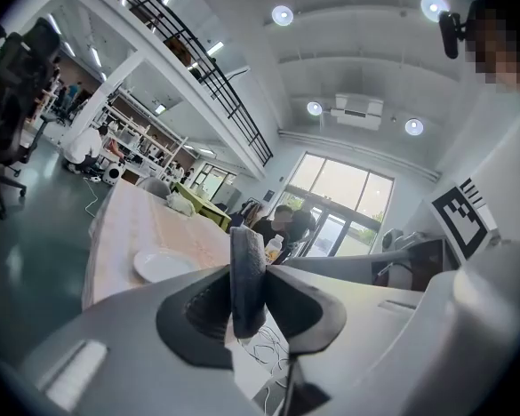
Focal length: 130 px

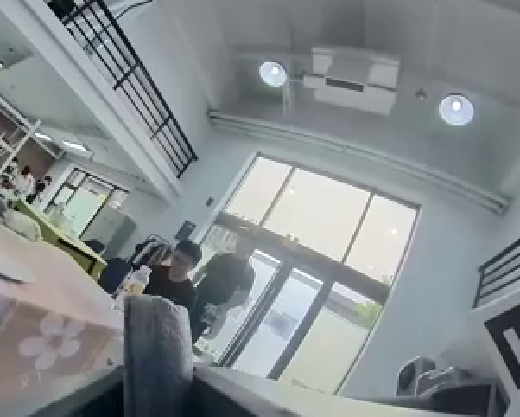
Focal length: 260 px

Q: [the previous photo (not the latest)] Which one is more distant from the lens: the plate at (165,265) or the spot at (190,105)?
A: the spot at (190,105)
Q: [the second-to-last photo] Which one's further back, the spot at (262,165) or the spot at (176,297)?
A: the spot at (262,165)
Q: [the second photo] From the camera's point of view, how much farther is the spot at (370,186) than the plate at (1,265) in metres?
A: ~4.90 m
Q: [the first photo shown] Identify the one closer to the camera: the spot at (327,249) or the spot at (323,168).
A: the spot at (327,249)
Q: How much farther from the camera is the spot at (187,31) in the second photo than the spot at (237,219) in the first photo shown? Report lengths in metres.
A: 1.80 m
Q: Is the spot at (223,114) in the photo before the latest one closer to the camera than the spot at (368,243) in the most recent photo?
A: yes
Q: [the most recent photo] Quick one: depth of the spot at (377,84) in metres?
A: ~4.31 m
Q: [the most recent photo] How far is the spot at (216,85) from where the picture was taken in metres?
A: ~5.63 m
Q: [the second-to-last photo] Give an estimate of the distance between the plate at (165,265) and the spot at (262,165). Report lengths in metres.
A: ~5.05 m
